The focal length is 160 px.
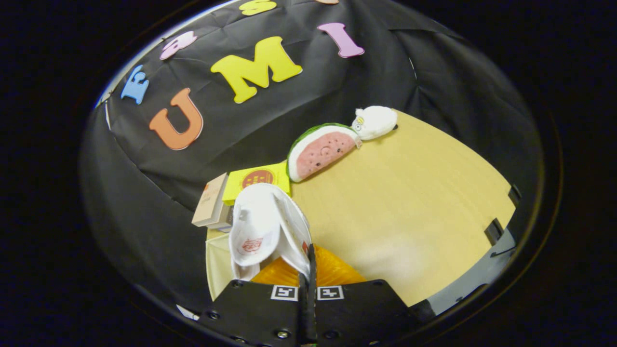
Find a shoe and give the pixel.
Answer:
[262,231]

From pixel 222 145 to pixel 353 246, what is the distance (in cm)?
73.4

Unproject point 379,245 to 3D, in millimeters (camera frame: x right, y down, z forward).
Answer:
(158, 188, 310)

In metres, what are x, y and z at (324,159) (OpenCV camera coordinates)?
(0.040, -0.065, 0.536)

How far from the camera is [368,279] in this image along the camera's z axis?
253 mm

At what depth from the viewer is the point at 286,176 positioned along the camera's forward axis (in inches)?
22.51

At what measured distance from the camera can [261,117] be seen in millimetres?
650

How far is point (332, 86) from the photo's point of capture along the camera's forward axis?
0.643 meters

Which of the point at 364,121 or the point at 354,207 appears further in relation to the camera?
the point at 364,121

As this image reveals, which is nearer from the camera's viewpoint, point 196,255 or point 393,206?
point 393,206

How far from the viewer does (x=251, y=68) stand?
1.571 feet

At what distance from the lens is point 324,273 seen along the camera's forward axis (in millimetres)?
88

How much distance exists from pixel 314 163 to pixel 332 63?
1.936 feet

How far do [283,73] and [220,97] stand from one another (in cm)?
31.0

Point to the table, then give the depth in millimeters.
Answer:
(409, 207), 341 millimeters

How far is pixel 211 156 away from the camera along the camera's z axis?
0.671 m

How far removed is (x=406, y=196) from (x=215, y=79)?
902 millimetres

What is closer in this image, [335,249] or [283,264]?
[283,264]

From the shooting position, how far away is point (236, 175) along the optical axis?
1.921ft
